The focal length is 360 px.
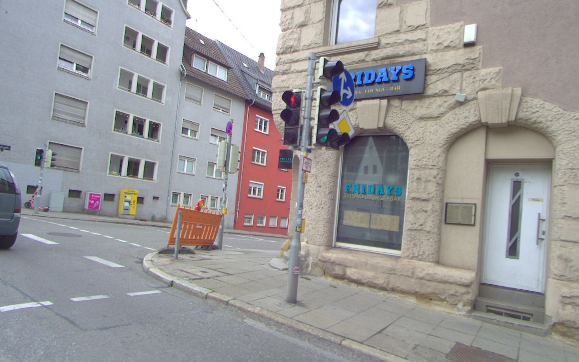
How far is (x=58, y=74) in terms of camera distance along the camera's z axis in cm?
2159

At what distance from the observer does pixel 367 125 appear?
270 inches

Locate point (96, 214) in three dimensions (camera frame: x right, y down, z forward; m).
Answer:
(-11.74, 2.03, 22.82)

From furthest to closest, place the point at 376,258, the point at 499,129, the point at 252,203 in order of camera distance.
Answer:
the point at 252,203
the point at 376,258
the point at 499,129

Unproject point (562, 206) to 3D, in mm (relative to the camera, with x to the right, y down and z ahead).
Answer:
(4002, 353, 5010)

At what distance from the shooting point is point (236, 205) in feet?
105

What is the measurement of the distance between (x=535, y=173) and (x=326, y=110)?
12.0 ft

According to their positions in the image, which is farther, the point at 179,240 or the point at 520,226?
the point at 179,240

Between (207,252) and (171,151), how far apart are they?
19187mm

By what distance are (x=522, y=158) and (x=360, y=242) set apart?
124 inches

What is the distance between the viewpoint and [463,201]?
19.4 feet

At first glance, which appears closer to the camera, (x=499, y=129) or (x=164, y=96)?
(x=499, y=129)

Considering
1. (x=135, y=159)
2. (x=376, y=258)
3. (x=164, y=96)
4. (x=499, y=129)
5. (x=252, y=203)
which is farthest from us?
(x=252, y=203)

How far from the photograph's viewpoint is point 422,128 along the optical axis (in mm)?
6315

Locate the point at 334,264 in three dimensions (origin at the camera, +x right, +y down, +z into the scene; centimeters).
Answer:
(89, 155, 685)

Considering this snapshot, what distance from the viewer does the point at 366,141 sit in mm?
7256

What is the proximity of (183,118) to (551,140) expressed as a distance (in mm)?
26136

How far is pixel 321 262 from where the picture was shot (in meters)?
7.02

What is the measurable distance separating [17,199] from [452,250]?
7.69 metres

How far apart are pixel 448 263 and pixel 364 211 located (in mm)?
1867

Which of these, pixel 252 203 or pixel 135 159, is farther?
pixel 252 203

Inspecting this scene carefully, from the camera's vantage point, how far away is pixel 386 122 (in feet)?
22.0

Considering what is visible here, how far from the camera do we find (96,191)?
23.2 metres
